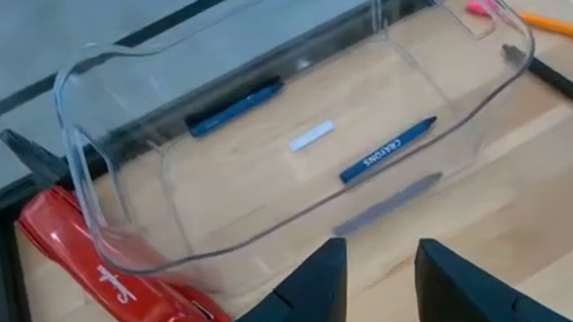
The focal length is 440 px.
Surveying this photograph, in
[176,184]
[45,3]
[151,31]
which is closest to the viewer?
[176,184]

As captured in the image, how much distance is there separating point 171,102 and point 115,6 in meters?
1.716

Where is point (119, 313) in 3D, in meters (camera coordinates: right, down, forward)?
(-0.093, 0.086, 0.254)

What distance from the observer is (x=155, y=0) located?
6.141ft

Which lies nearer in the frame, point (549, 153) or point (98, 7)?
point (549, 153)

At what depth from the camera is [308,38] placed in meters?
0.388

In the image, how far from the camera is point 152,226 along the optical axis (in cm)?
34.8

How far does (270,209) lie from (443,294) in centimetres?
25.6

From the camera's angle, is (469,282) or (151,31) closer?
(469,282)

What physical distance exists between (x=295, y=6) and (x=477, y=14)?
162 mm

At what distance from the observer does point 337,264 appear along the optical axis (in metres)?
0.089

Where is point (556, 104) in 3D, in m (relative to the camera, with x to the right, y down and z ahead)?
(0.208, -0.044, 0.318)

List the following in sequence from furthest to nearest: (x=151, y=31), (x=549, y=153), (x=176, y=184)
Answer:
(x=151, y=31), (x=176, y=184), (x=549, y=153)

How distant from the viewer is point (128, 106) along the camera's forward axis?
381mm

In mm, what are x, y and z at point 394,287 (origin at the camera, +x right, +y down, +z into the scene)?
(72, 84, 280)

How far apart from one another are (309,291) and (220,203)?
0.274 meters

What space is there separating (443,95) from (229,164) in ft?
0.593

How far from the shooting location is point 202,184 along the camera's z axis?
0.357 meters

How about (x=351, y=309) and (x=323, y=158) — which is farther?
(x=323, y=158)

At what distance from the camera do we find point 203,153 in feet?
1.216

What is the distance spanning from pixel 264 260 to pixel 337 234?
5.5 cm

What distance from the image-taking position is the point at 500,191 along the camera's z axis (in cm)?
29.4

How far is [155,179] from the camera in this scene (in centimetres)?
36.9
